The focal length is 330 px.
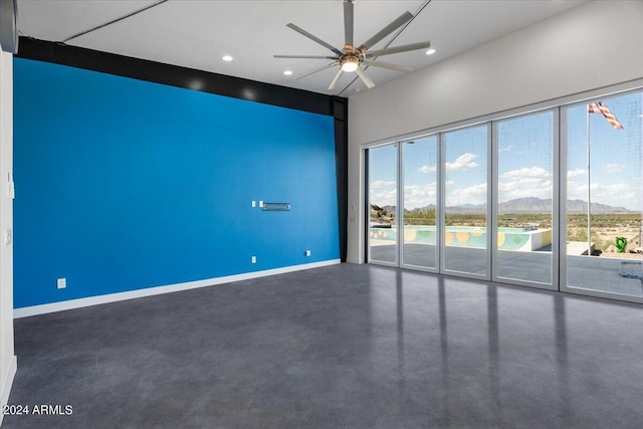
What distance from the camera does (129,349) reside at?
10.3 ft

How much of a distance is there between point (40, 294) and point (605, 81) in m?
8.08

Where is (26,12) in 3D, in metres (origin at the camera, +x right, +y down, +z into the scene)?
(-3.64, -2.50, 4.07)

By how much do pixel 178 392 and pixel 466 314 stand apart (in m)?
3.24

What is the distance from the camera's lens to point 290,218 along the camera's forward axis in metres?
7.04

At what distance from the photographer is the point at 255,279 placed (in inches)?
247

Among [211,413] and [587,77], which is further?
[587,77]

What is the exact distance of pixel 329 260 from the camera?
7.75 meters

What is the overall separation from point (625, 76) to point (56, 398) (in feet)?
22.3

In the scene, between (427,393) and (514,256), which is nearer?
(427,393)

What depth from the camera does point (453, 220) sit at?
6.39m

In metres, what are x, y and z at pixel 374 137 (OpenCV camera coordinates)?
(1.20, -1.76, 7.50)

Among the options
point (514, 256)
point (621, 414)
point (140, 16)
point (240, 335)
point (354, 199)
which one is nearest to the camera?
point (621, 414)

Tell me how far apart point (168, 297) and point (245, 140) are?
317 cm

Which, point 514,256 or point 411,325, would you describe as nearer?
point 411,325

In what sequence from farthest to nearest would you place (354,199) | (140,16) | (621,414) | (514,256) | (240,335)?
(354,199) > (514,256) > (140,16) > (240,335) > (621,414)

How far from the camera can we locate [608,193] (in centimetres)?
463

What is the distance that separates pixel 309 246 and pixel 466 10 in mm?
5041

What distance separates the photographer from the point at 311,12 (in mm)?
4410

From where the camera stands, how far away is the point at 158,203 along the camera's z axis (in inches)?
214

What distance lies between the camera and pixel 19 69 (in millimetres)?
4434

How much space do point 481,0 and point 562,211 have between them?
3.21 m

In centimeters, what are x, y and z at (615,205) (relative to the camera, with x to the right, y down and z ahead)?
(409, -13, 459)
